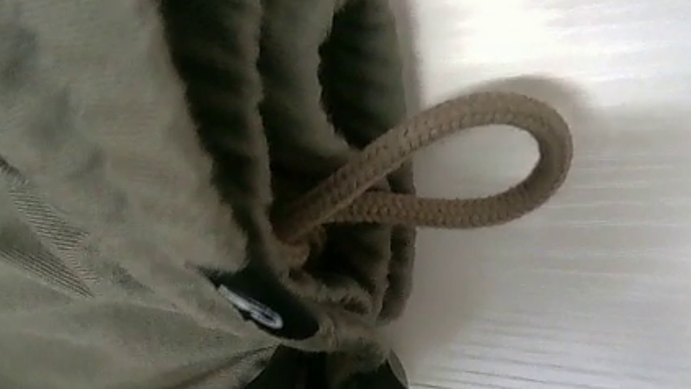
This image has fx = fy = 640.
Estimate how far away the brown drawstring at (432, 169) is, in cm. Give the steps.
Real span ≈ 4.7 cm
Edges: (299, 196), (570, 142)
Span in the image = √((570 − 299)² + (196 − 142)²) = 276 px
Distance = focal length × real span ÷ span in the image = 640 × 4.7 ÷ 276 = 10.9 cm
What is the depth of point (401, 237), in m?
0.124
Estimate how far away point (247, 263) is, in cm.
10.1
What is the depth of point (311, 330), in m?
0.104
